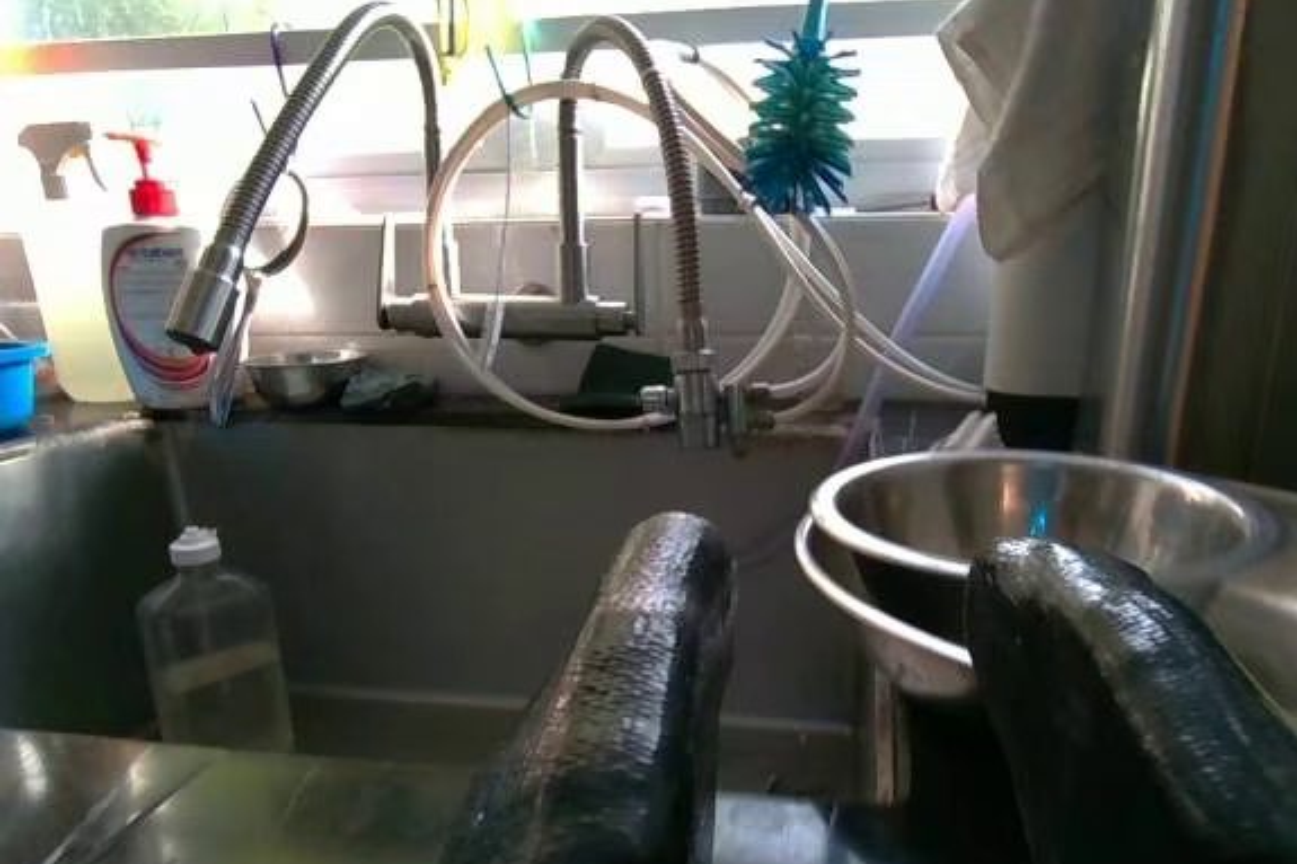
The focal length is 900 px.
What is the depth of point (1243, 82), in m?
0.318
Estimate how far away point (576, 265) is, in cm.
61.1
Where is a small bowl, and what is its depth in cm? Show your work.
Position in the image: (294, 380)
Opposite edges: (251, 378), (348, 378)
Size in the image = 348 − 251 = 97 px
Actual size ≈ 7.3 cm
Distance from the camera = focal length × actual size ÷ size in the image = 900 × 7.3 ÷ 97 = 67.7 cm
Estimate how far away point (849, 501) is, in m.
0.276
